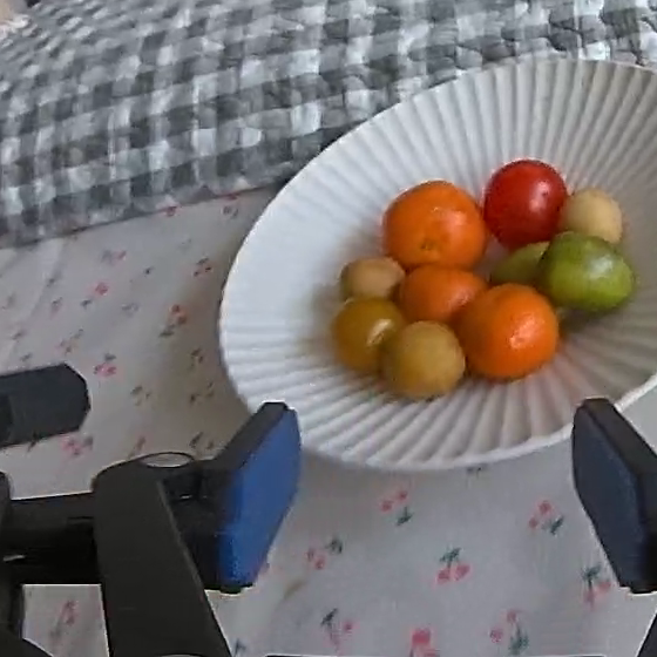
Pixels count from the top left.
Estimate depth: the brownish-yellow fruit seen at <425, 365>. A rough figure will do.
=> ~30 centimeters.
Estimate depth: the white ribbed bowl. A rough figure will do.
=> ~36 centimeters.
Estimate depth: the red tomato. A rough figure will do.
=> ~35 centimeters.
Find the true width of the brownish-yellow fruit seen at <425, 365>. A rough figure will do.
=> ~3 centimeters.
